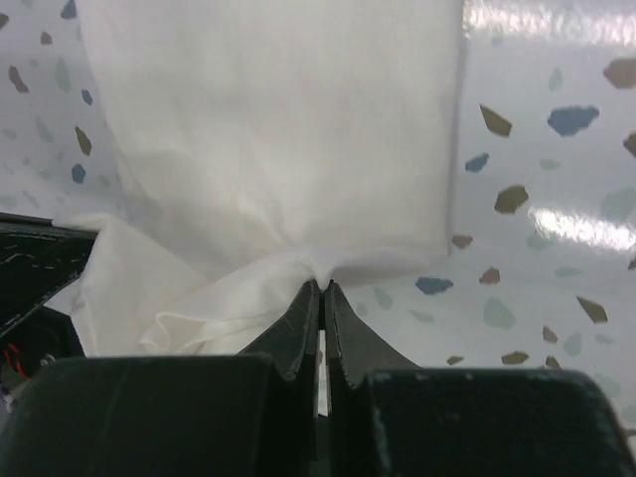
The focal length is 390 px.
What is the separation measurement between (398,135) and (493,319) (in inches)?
4.37

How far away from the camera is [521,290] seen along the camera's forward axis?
20.1 centimetres

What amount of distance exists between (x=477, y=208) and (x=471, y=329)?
7.0 centimetres

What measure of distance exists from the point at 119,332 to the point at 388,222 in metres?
0.144

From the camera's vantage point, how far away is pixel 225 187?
0.233 meters

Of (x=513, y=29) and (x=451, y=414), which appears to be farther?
(x=513, y=29)

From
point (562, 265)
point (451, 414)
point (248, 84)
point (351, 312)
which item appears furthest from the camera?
point (248, 84)

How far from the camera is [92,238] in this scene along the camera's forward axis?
7.30 inches

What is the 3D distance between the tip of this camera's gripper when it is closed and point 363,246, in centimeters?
7.2

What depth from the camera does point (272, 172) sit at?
0.220 metres

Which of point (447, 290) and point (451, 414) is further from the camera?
point (447, 290)

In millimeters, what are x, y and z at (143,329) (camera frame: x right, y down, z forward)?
(-90, 42, 192)

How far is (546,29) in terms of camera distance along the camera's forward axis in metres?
0.160

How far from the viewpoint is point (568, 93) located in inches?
6.50

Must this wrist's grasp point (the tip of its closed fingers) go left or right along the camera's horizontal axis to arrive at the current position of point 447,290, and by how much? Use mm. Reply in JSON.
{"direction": "right", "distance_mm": 68}

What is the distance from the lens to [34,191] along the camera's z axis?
0.983ft

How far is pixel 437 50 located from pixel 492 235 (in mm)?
92

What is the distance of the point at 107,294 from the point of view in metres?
0.182

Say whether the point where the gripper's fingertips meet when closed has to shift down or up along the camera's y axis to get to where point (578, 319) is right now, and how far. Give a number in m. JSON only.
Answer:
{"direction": "down", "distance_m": 0.020}

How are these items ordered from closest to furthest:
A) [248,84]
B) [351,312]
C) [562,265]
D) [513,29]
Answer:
1. [351,312]
2. [513,29]
3. [562,265]
4. [248,84]

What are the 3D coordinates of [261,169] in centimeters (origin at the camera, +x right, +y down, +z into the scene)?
(-3.6, -4.3, 22.2)

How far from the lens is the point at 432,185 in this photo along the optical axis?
19.6 centimetres

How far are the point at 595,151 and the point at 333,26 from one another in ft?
0.434

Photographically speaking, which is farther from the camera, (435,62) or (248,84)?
(248,84)

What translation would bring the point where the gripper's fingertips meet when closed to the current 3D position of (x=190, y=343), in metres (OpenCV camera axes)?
(-0.063, 0.029, 0.036)

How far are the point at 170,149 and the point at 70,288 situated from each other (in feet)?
0.577

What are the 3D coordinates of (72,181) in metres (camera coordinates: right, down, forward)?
(-0.185, -0.046, 0.282)
